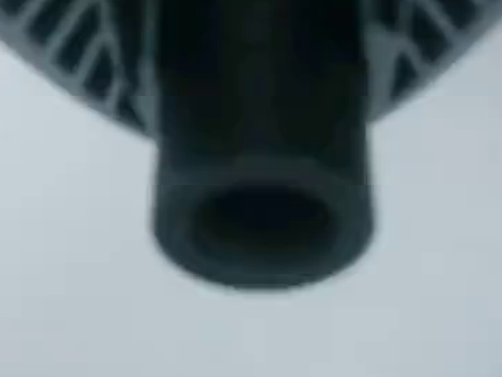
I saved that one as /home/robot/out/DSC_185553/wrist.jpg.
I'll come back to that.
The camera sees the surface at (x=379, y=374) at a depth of 27.7 cm.
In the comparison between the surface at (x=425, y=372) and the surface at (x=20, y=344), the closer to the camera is the surface at (x=20, y=344).
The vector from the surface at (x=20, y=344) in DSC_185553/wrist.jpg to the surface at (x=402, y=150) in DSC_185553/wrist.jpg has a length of 18.2 cm.
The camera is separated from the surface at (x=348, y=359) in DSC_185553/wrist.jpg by 27.4 cm.
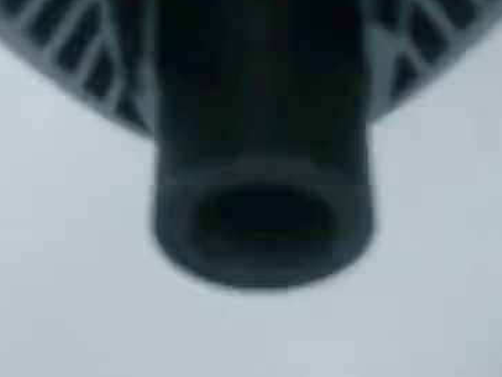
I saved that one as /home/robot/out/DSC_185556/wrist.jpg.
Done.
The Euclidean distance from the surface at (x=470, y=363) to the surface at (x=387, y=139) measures 10.4 cm.
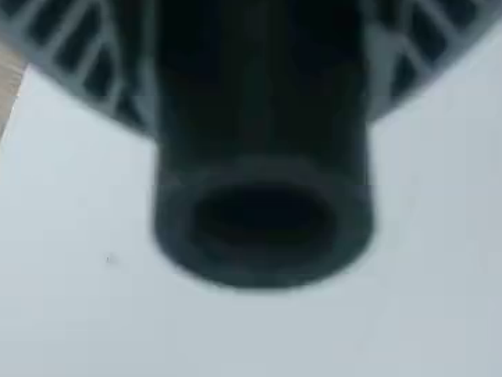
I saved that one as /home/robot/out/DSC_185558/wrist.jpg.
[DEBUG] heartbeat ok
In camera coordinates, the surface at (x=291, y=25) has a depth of 6.4 cm.
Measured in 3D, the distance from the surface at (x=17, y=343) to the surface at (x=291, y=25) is 20.2 cm.
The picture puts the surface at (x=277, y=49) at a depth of 6.3 cm.
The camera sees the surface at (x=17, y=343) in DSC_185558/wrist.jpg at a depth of 22.8 cm.
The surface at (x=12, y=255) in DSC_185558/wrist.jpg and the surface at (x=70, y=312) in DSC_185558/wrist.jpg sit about 3.1 cm from each other.
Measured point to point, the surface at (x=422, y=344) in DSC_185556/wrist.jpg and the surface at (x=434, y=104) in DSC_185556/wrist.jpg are 10.2 cm apart.
